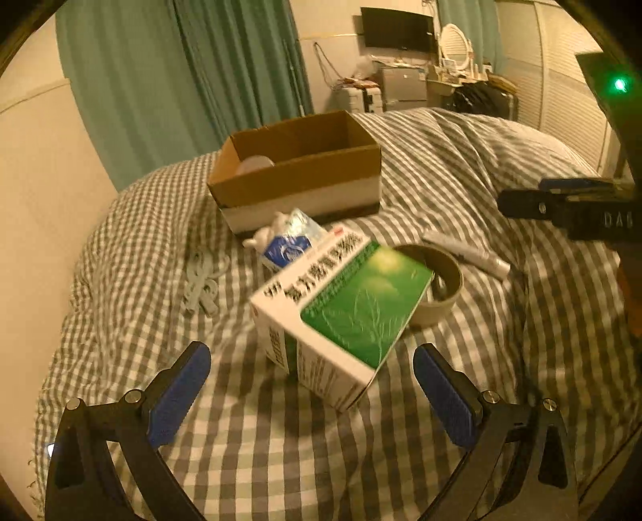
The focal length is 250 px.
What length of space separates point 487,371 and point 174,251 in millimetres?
430

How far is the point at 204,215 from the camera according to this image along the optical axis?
405 mm

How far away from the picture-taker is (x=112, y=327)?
0.237m

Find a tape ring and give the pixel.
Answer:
(435, 286)

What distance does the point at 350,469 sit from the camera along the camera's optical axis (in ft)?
0.377

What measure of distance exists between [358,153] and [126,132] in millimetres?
1046

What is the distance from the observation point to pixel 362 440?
5.11 inches

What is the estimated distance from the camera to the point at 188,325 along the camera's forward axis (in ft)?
0.864

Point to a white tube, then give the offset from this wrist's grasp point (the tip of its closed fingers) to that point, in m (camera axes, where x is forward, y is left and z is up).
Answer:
(467, 252), offset (0.111, -0.177, 0.060)

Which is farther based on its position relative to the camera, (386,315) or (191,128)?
(191,128)

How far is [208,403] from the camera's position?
15.4 centimetres

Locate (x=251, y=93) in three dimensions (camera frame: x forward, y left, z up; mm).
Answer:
(1730, 540, 1611)

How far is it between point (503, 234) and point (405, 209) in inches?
6.05

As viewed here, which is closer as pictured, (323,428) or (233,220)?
(323,428)

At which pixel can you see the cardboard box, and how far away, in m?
[296,168], 0.270 m

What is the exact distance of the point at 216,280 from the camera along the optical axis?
1.001 ft

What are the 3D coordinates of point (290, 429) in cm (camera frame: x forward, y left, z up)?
(13.7, 1.4, -10.1)

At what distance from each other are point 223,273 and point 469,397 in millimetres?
303

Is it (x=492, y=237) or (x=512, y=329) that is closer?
(x=512, y=329)

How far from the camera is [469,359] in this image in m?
0.162
